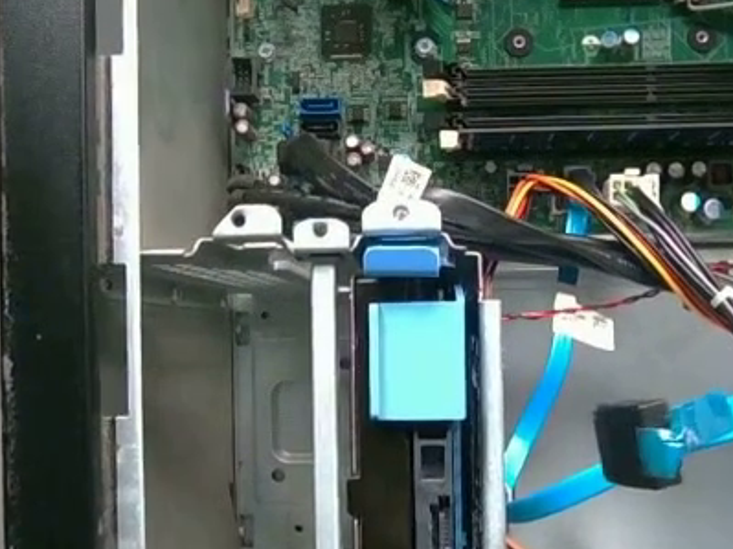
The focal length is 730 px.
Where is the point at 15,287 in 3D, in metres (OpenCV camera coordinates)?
(-0.071, 0.003, 0.150)

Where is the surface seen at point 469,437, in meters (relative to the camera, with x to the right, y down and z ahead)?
(0.024, 0.038, 0.168)

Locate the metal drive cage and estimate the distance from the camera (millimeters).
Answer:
[248, 434], 315 millimeters

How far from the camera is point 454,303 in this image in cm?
16.1

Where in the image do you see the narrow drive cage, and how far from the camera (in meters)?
(285, 434), 0.314 meters

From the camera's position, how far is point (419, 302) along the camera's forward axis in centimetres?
16.1

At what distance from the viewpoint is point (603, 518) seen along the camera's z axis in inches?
11.93

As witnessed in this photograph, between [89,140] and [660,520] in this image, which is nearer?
[89,140]

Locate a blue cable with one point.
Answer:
(660, 434)

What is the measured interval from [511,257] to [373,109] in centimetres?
9.9

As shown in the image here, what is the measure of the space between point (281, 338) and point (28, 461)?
0.174m

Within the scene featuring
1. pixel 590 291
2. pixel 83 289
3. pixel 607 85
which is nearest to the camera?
pixel 83 289

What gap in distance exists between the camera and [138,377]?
0.509 feet

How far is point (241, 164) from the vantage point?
0.304m

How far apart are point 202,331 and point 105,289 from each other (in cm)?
12.5

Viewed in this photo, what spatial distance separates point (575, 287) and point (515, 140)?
0.063 m

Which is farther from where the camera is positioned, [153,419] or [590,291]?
[590,291]

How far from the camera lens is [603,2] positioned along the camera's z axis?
0.300 meters

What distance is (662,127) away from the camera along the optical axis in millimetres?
266

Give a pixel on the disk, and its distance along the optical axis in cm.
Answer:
(416, 349), 15.9 cm

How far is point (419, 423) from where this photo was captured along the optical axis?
16.1 cm
